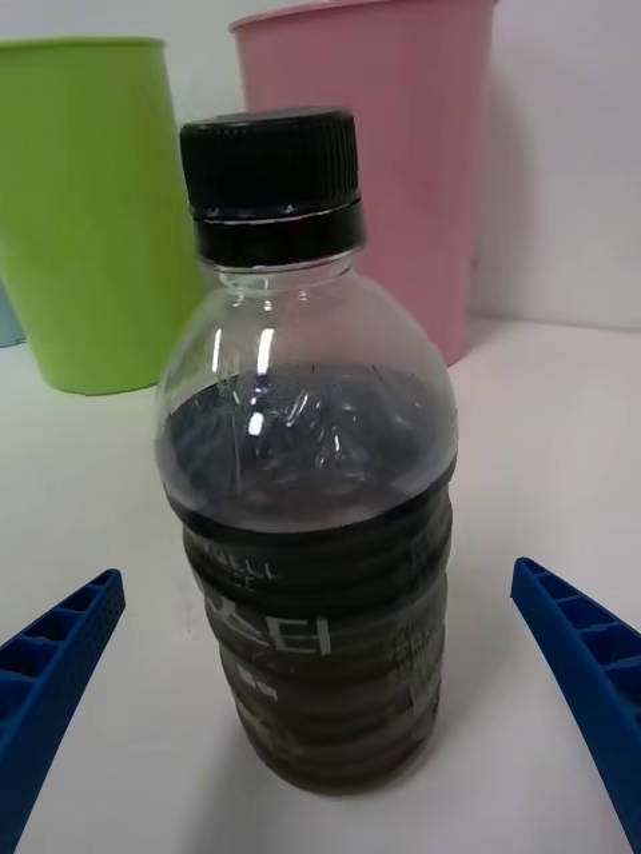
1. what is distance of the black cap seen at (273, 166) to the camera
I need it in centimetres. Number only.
8.0
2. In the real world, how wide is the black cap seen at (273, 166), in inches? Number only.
1.1
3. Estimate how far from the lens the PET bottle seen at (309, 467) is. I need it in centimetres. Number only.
9.4
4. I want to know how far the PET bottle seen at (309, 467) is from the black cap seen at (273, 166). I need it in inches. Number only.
1.9
